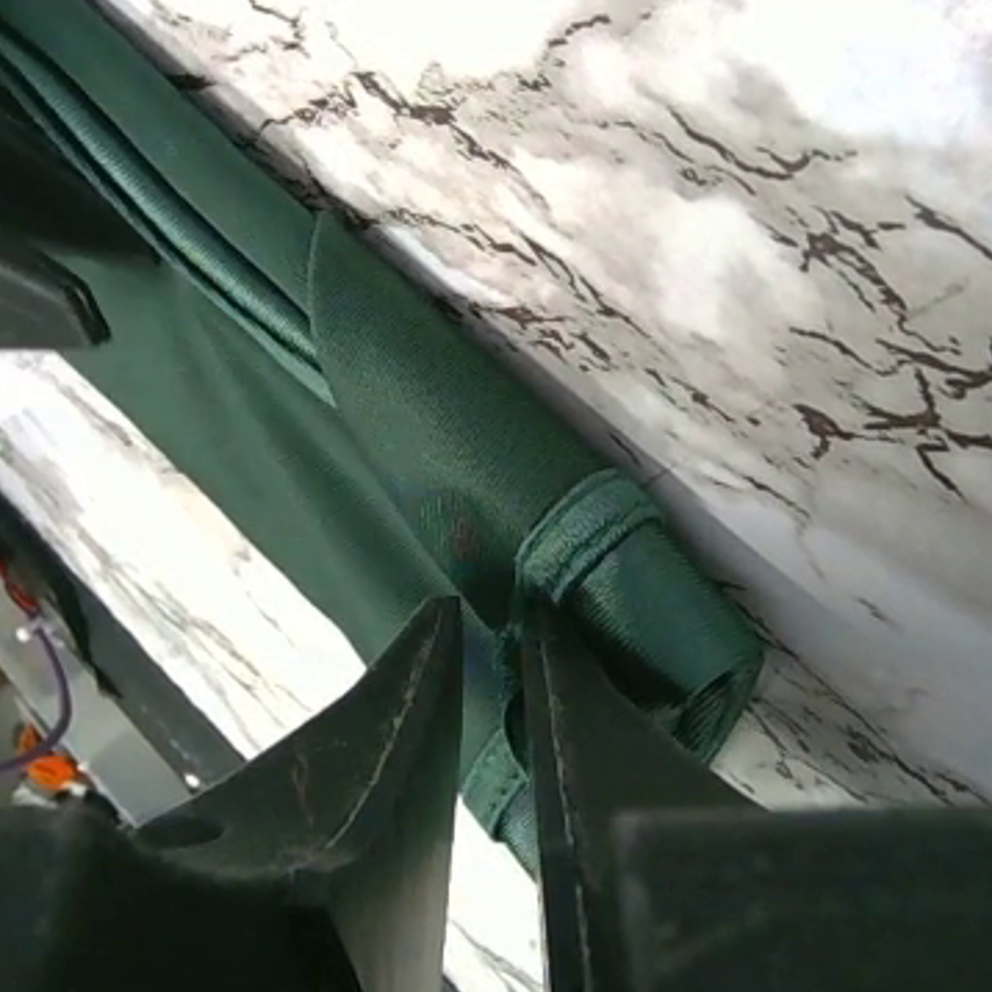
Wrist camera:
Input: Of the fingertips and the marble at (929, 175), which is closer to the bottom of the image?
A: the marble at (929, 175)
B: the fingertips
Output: B
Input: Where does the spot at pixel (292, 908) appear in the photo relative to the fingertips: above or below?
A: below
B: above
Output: A
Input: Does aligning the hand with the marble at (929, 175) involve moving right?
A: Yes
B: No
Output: A
